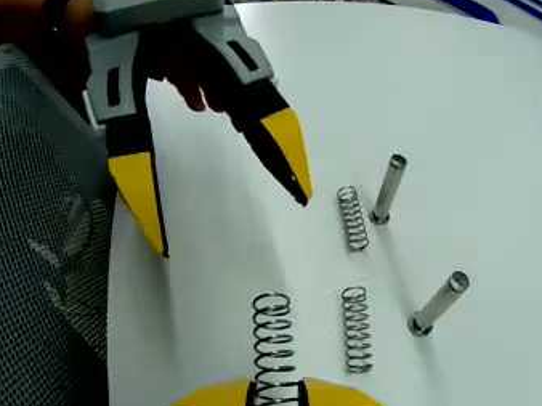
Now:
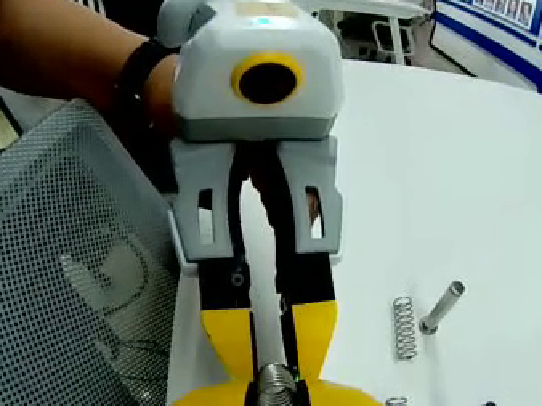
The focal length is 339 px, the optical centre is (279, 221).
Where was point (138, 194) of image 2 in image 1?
[69, 127]
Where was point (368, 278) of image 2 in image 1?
hidden
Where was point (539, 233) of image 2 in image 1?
[490, 132]
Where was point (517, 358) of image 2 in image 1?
[484, 246]
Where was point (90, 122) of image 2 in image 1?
[18, 63]
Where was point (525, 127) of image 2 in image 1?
[467, 46]
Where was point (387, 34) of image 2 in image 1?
out of view
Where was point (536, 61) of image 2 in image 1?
[482, 0]
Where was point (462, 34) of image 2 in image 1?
out of view
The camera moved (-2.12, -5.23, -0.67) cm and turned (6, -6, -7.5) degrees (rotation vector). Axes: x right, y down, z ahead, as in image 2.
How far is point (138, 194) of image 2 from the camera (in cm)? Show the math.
In image 1: (69, 127)
Lens distortion: too large to triangulate
Estimated depth ≈ 28.3 cm
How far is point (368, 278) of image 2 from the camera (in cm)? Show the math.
In image 1: hidden, so can't triangulate
Estimated depth ≈ 28.8 cm
